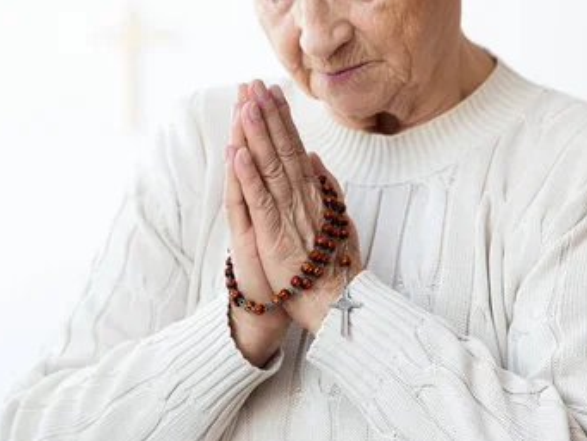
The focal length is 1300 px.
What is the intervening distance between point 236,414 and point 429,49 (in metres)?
0.45

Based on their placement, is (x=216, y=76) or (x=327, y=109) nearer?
(x=327, y=109)

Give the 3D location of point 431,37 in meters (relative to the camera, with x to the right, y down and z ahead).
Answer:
(0.15, -0.20, 1.42)

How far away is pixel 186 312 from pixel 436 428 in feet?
1.24

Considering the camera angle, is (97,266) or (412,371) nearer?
(412,371)

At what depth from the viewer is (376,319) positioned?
132cm

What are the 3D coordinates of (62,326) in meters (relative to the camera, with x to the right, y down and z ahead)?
(-0.27, 0.12, 1.51)

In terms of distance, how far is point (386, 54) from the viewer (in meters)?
1.40

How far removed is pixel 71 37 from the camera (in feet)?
11.2

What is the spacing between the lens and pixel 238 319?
1.38 metres

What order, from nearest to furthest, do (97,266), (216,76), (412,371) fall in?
(412,371), (97,266), (216,76)

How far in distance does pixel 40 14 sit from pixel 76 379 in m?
2.14

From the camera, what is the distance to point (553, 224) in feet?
4.51

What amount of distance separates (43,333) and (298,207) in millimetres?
2084

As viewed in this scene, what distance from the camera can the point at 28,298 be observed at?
3324 mm

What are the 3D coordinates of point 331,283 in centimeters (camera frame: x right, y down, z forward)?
(4, 7, 135)

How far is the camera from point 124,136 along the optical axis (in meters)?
3.45

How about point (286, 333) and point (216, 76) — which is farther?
point (216, 76)

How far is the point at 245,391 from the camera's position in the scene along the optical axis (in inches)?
54.1

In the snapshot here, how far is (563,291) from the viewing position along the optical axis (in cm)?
132

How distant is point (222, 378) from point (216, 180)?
0.28 metres

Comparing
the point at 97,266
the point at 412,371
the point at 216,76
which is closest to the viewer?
the point at 412,371

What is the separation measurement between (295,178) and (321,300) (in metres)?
0.13
